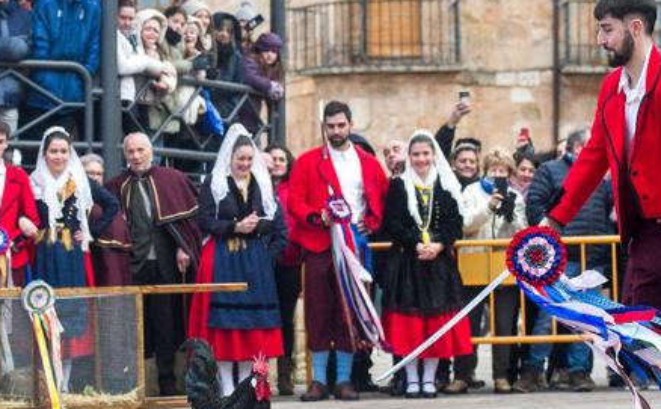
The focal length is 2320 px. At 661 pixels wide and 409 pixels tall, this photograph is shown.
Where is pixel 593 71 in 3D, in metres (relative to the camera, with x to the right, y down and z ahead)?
(4.43, -2.24, 38.99)

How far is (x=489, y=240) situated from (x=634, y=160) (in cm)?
659

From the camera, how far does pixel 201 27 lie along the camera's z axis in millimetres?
18217

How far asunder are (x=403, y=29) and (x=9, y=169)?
24.6 m

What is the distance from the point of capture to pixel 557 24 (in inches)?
1546

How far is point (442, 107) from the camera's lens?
127 feet

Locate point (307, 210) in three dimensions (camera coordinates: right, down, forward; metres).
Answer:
(-0.16, 0.04, 16.03)

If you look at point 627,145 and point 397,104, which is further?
point 397,104

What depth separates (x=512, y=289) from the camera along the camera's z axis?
17044 millimetres

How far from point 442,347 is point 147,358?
2.06 metres

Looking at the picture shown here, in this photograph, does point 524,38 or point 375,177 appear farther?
point 524,38

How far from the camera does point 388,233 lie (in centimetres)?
1623

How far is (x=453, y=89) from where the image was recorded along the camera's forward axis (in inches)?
1537

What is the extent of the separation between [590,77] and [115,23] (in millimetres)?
23549

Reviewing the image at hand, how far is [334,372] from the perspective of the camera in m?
16.5

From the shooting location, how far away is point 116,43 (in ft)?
54.4

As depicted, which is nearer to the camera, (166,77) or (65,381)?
(65,381)

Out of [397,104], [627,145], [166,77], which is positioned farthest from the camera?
[397,104]

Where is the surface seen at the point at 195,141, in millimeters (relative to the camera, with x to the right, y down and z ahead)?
(-1026, -482, 17628)

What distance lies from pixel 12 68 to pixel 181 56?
6.27 feet

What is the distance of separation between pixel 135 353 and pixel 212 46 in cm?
453

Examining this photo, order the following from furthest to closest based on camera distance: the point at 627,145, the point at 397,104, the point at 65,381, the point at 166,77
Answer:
the point at 397,104
the point at 166,77
the point at 65,381
the point at 627,145

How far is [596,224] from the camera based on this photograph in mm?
17013
